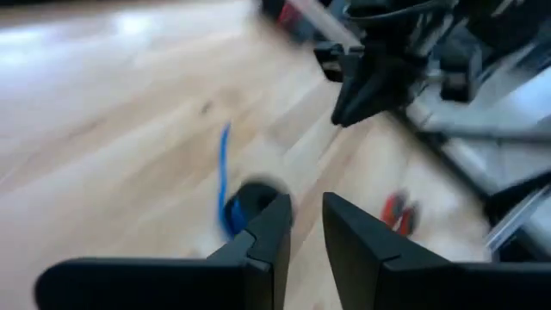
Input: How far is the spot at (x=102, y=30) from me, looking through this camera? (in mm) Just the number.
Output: 348
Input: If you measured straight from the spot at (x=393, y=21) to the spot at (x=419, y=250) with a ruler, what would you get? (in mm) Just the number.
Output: 246
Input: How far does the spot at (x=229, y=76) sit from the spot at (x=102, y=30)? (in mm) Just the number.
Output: 169
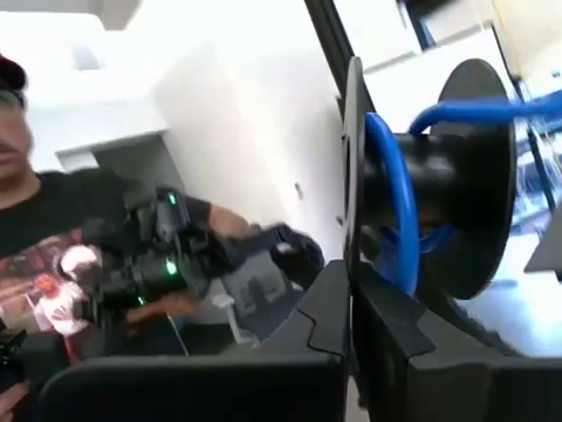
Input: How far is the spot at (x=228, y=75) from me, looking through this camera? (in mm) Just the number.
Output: 2770
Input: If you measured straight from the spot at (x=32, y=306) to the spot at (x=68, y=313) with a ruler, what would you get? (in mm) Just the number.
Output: 56
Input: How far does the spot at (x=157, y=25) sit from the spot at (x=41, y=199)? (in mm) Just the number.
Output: 2887
